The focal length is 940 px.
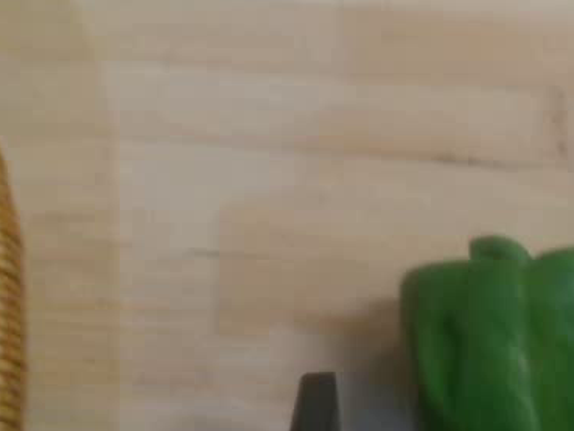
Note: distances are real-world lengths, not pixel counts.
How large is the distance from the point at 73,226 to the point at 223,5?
0.268 ft

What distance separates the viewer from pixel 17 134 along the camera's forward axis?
282 mm

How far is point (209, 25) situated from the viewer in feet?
0.95

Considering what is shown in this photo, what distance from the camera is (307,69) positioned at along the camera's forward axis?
28.3 cm

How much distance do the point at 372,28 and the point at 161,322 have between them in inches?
4.29

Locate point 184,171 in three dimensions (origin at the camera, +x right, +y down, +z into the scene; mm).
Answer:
(-29, -12, 274)

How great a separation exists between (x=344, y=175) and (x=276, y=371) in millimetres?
60

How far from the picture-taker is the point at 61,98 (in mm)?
285

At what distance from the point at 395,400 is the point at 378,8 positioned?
0.12 m

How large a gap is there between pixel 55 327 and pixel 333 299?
75mm

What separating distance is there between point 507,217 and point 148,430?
0.11 metres

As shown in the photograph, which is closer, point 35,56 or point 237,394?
point 237,394

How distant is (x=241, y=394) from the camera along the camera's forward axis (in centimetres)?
24.9

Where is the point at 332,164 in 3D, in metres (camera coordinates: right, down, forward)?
(0.013, -0.015, 0.272)

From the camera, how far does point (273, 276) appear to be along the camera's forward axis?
0.856 feet

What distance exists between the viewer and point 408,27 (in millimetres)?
287

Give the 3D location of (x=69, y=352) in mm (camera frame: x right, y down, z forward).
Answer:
(-58, 37, 259)

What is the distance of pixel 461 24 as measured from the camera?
0.940ft

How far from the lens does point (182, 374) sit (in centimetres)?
25.2

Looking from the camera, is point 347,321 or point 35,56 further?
point 35,56

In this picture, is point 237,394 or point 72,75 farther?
point 72,75
